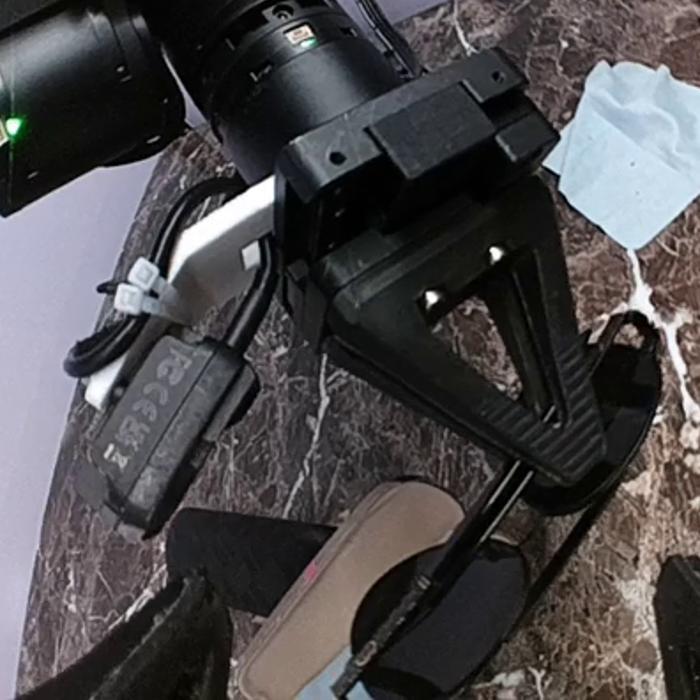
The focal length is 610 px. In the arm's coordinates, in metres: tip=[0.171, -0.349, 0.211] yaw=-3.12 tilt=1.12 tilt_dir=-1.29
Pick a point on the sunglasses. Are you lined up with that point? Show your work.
Sunglasses: at (472, 612)
Where the gripper would land if lowered vertically: (651, 623)
Error right in the picture ≈ -0.026 m
Error up in the picture ≈ 0.004 m
Picture right, in the arm's axes = (cos(yaw), sin(yaw)) = (cos(-3.12), sin(-3.12)) = (-1.000, -0.022)
Picture up, in the arm's axes = (-sin(yaw), cos(yaw)) = (0.022, -1.000)
Move = error right × picture right + error up × picture up = -0.026 × (-1.000, -0.022) + 0.004 × (0.022, -1.000) = (0.026, -0.003) m
New position = tip + move = (0.171, -0.349) + (0.026, -0.003) = (0.197, -0.352) m
Length of the move = √(0.026² + (-0.003)²) = 0.026 m
Lined up (within 0.02 m)? 0.026 ≥ 0.02, so no
